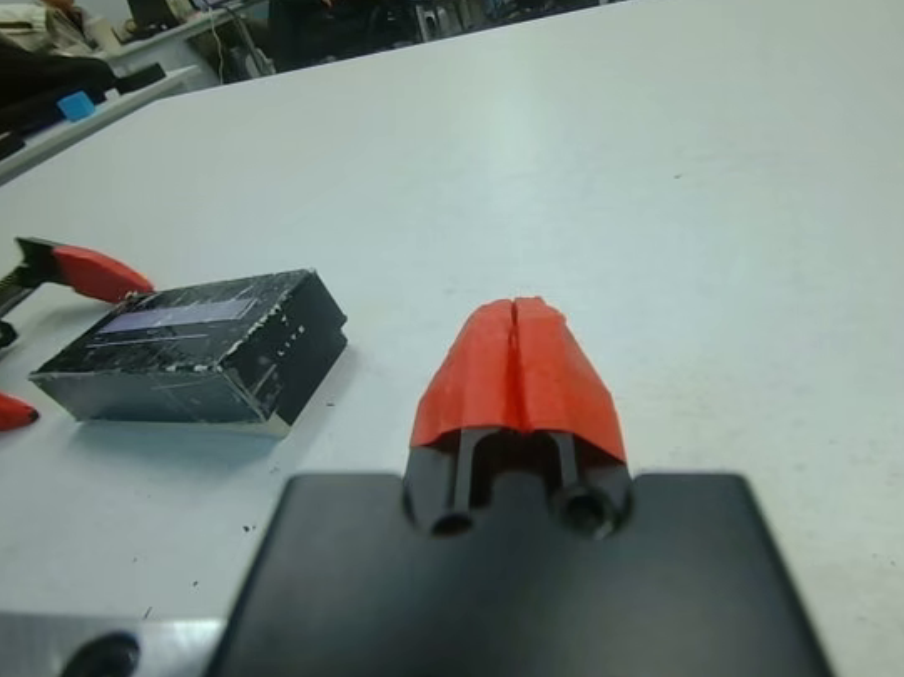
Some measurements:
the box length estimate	4.7 inches.
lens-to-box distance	6.0 inches.
